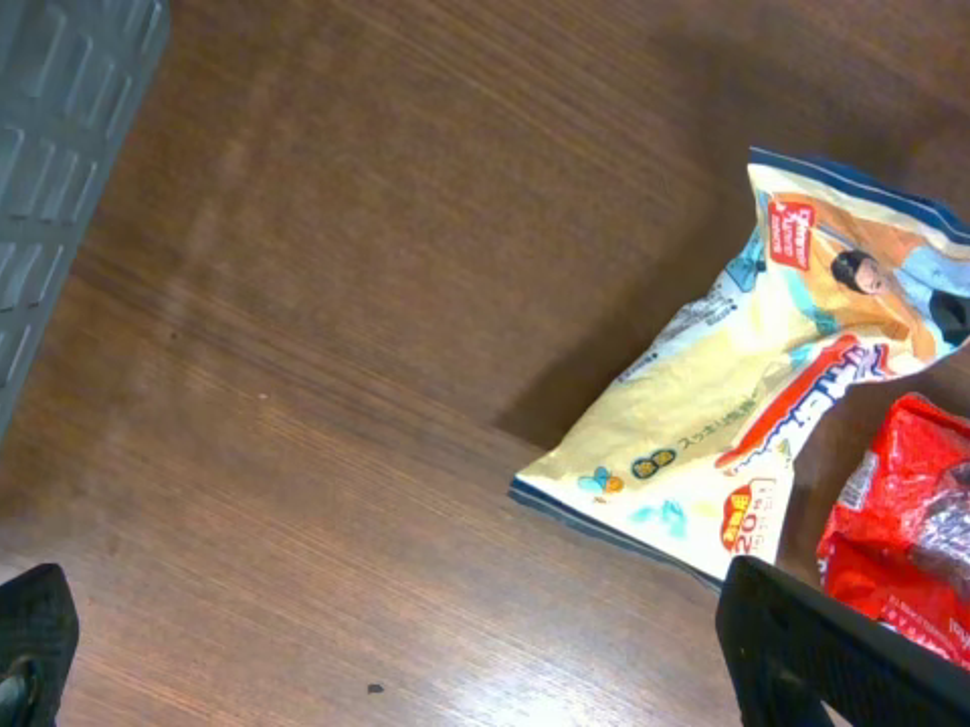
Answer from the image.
[request] When adding a border on one side to centre the yellow snack bag at [865, 283], which side gets the border, left or right?
[reply] Right
[request] If the yellow snack bag at [865, 283] were dragged vertically to the bottom of the photo, would the bottom-right quarter contain it?
[reply] Yes
